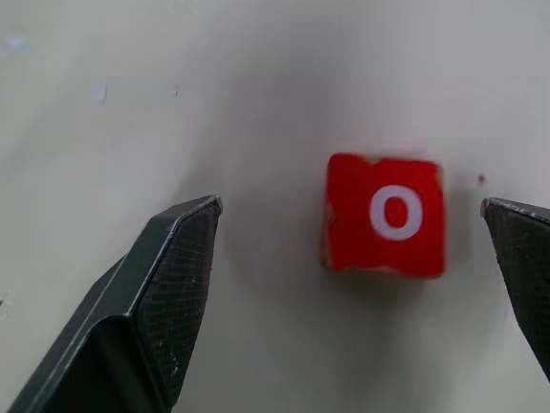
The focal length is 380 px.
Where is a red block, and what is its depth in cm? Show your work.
Position in the image: (384, 220)
Edges: (325, 211), (444, 219)
Size in the image = √((444 − 325)² + (219 − 211)²) = 119 px
Real size ≈ 3.0 cm
Depth = focal length × real size / size in the image = 380 × 3.0 / 119 = 9.6 cm
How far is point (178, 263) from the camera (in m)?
0.07
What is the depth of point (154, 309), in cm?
6.3
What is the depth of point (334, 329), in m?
0.10
